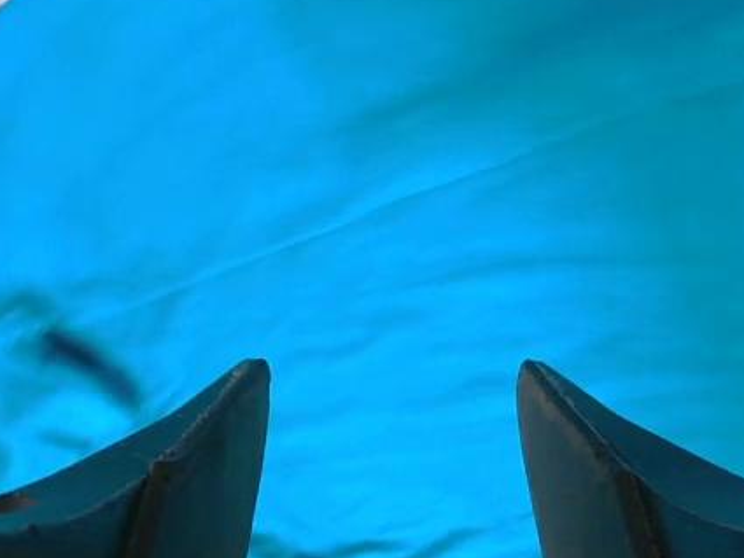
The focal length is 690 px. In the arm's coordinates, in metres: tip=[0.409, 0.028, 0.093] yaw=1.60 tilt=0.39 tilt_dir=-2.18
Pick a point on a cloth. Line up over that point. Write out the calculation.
Cloth: at (452, 123)
Spot straight below the gripper: (472, 207)
Error right in the image ≈ -0.007 m
Error up in the image ≈ 0.025 m
Image right, in the arm's axes = (cos(yaw), sin(yaw)) = (cos(1.60), sin(1.60)) = (-0.029, 1.000)
Image up, in the arm's axes = (-sin(yaw), cos(yaw)) = (-1.000, -0.029)
Move = error right * image right + error up * image up = -0.007 * (-0.029, 1.000) + 0.025 * (-1.000, -0.029) = (-0.025, -0.008) m
New position = tip + move = (0.409, 0.028) + (-0.025, -0.008) = (0.384, 0.020) m
Distance to move = sqrt((-0.025)^2 + (-0.008)^2) = 0.026 m
Lined up before moving (within 0.02 m)? 0.026 >= 0.02, so no
